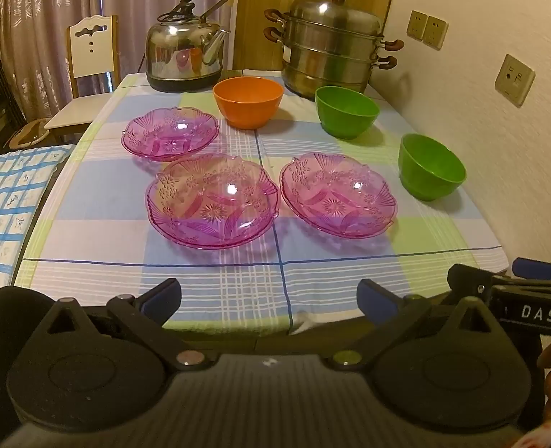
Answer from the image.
Depth reading at the table at pixel x=240, y=290? (in cm)
30.5 centimeters.
Give me the direct distance from pixel x=76, y=269 to the table at pixel x=240, y=290. (in cm)
22.3 centimeters.
Pixel x=334, y=109 is how far from the camera? (in cm)
48.3 centimeters.
